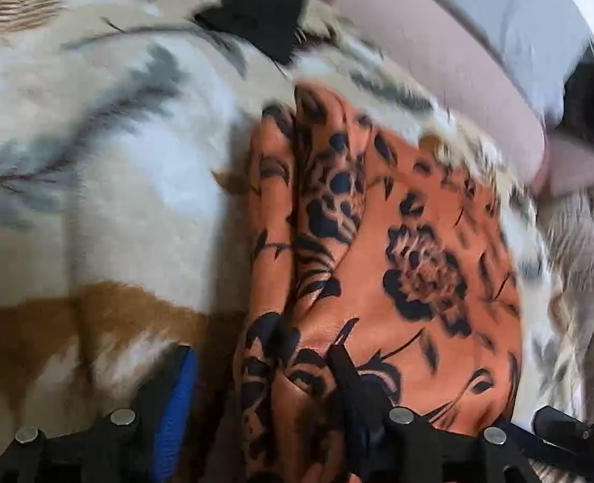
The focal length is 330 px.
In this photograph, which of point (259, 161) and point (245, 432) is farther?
point (259, 161)

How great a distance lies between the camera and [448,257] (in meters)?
0.188

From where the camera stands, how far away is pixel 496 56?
57.7 cm

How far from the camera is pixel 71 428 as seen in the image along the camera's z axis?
0.076 m

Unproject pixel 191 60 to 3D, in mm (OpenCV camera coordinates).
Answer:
(-57, -107, 165)

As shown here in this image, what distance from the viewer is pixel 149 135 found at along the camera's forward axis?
130 millimetres

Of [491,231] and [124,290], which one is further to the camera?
[491,231]

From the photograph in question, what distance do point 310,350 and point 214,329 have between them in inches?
1.64

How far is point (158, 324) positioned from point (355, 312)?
7.4 centimetres

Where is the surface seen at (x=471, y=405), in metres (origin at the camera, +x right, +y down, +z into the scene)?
(0.094, 0.082, 0.140)

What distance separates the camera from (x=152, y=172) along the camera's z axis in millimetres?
127

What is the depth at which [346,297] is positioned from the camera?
0.418 feet

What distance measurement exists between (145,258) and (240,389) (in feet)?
0.188

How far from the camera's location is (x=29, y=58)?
13.8cm

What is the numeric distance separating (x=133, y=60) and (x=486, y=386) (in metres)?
0.255

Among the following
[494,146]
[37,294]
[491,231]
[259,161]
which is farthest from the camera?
[494,146]

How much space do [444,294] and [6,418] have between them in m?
0.205

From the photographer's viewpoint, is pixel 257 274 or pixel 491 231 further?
pixel 491 231

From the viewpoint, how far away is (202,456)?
0.319ft

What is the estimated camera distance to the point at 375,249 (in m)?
0.150

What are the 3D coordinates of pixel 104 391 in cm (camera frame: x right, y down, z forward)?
(-5.8, 4.6, 8.1)

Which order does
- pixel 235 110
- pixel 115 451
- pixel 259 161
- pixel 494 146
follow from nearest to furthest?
1. pixel 115 451
2. pixel 259 161
3. pixel 235 110
4. pixel 494 146

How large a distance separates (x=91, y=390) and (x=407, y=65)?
623 millimetres
